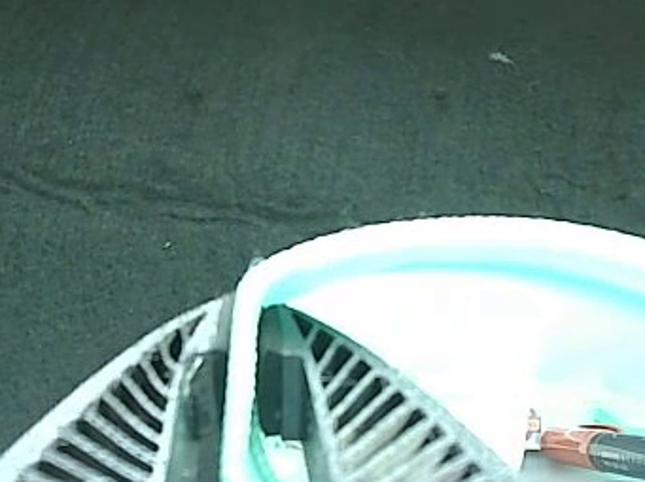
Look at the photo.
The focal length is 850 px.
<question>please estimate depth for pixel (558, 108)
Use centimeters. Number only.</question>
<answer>31.5</answer>
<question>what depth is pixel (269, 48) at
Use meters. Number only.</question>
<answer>0.366</answer>
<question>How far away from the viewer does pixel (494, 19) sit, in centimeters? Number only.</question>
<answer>33.8</answer>
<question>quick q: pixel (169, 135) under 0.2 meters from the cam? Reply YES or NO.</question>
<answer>NO</answer>
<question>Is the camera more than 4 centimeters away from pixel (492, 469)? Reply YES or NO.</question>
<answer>YES</answer>
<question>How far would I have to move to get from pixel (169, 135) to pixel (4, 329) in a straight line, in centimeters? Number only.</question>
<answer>10.3</answer>
